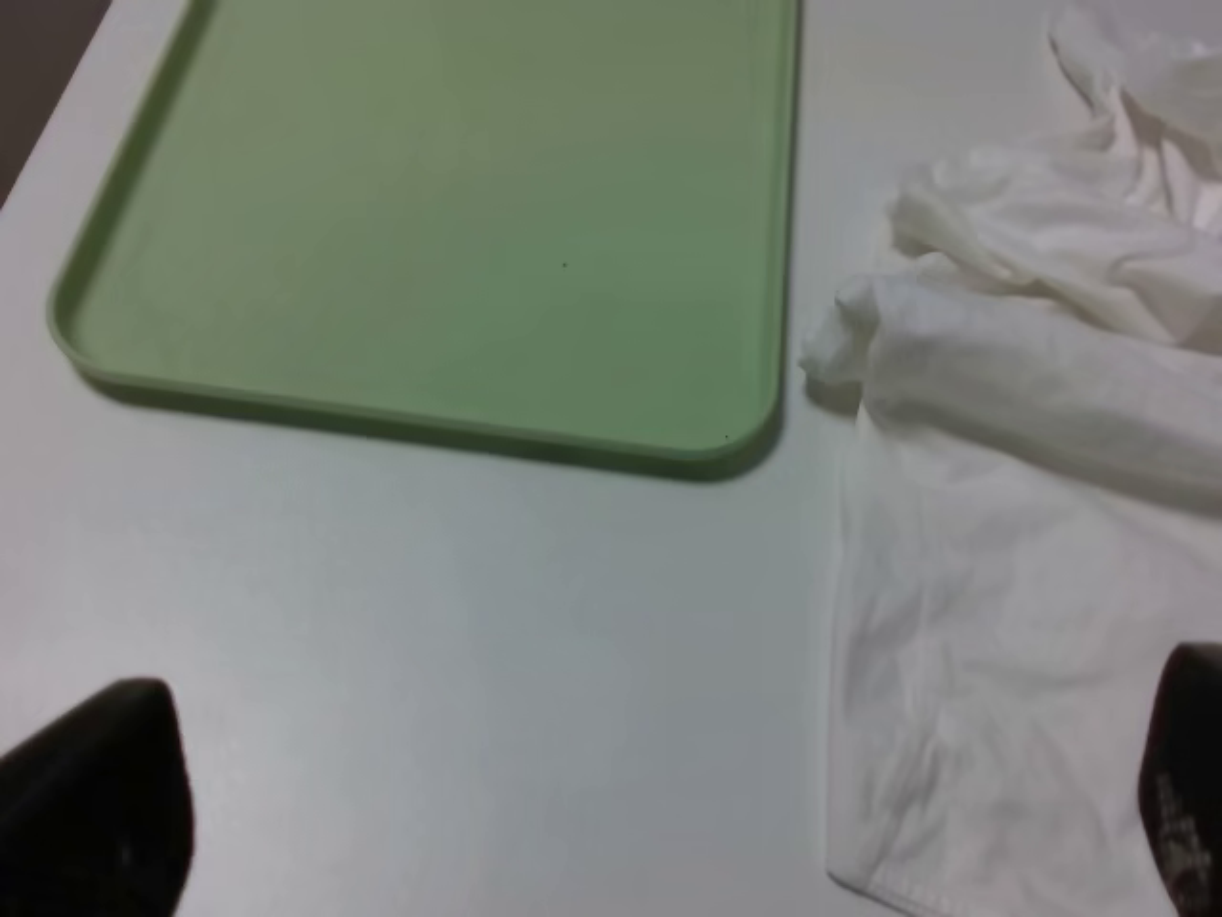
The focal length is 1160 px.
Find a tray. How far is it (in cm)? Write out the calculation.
Location: (499, 218)
Edges: (97, 203), (785, 233)
Size in pixels = √((785 − 97)² + (233 − 203)²) = 689 px
Actual size ≈ 27.2 cm
Distance from the camera = focal length × actual size / size in pixels = 1160 × 27.2 / 689 = 45.8 cm
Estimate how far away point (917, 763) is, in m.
0.368
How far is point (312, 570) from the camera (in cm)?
38.6
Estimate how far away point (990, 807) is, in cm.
36.2
